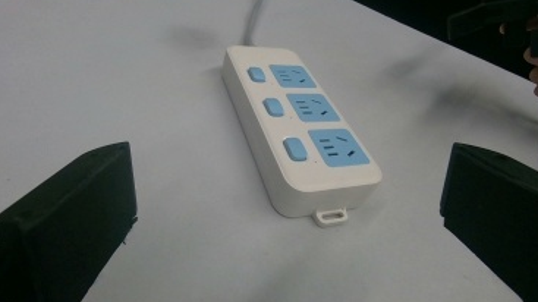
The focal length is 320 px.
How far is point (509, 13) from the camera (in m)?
0.305
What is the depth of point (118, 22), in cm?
33.0
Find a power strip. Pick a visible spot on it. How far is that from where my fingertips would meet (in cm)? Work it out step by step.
Where the fingertips would meet: pixel (286, 150), depth: about 11.2 cm
Power strip: pixel (298, 125), depth: about 21.8 cm
Forward = object depth - fingertip depth = 21.8 - 11.2 = 10.6 cm
Right of the fingertips: about 1.8 cm
Down from the fingertips: about -1.1 cm
Straight-line distance = sqrt(forward^2 + right^2 + down^2) = sqrt(10.6^2 + 1.8^2 + (-1.1)^2) = 10.8 cm
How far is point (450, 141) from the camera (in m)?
0.300
